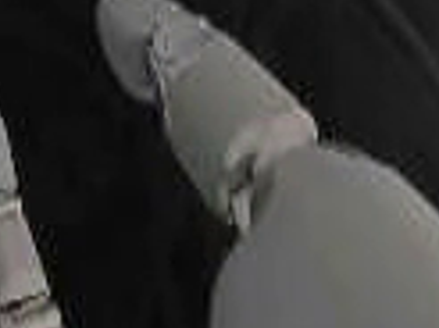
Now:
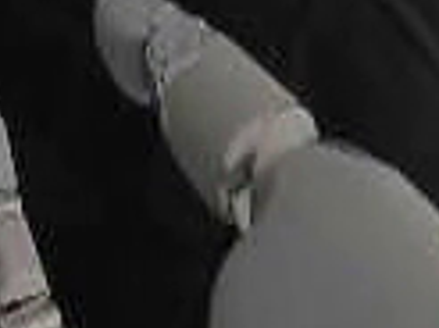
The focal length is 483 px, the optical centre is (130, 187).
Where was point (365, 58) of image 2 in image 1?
[335, 40]
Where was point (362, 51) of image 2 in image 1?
[331, 33]
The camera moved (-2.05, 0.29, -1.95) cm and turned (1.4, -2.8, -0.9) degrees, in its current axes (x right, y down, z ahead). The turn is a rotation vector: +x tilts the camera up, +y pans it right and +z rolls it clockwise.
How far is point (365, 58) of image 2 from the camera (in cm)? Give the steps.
Same point in image 1: (335, 40)
Lens distortion: too large to triangulate
Estimated depth: about 81.8 cm
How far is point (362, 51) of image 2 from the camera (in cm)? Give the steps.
Same point in image 1: (331, 33)
Lens distortion: too large to triangulate
Estimated depth: about 81.8 cm
